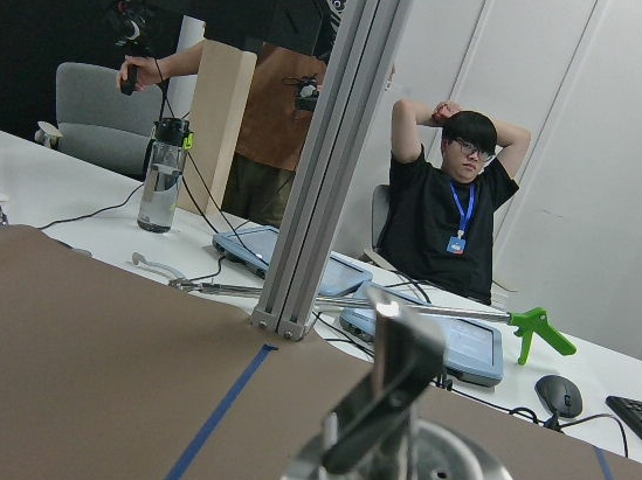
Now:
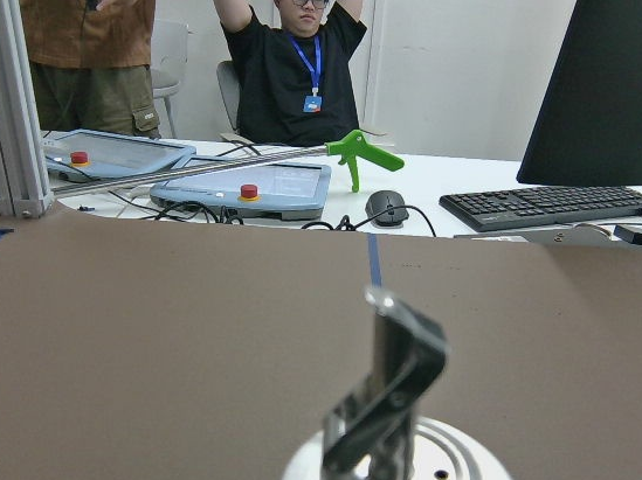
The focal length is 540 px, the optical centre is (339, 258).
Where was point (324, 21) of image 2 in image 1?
[481, 172]
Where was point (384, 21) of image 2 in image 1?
[530, 183]
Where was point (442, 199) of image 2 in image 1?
[610, 399]
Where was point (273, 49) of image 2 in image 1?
[431, 186]
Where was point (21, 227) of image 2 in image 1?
[282, 346]
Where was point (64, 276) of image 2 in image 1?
hidden
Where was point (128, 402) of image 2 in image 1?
out of view
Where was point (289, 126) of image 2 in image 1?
[430, 261]
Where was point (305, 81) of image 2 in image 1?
[453, 222]
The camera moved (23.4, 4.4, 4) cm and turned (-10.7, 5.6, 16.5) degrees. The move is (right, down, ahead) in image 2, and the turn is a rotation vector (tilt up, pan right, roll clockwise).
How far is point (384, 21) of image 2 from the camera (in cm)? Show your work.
Same point in image 1: (530, 183)
Lens distortion: small
With the camera's turn undone = (530, 183) rotated by (10.7, -5.6, -16.5) degrees = (437, 35)
Parallax in x = 437 - 384 = 53 px
Pixels from centre = 437 - 339 = 98 px
Depth = (focal length · move right - pixels from centre · move ahead) / parallax = (540 · 23.4 - 98 · 4) / 53 = (12636 - 392) / 53 = 12244 / 53 = 231.0 cm
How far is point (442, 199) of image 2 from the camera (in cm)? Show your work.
Same point in image 1: (610, 399)
Lens distortion: small
With the camera's turn undone = (610, 399) rotated by (10.7, -5.6, -16.5) degrees = (556, 223)
Parallax in x = 556 - 442 = 114 px
Pixels from centre = 556 - 339 = 217 px
Depth = (focal length · move right - pixels from centre · move ahead) / parallax = (540 · 23.4 - 217 · 4) / 114 = (12636 - 868) / 114 = 11768 / 114 = 103.2 cm
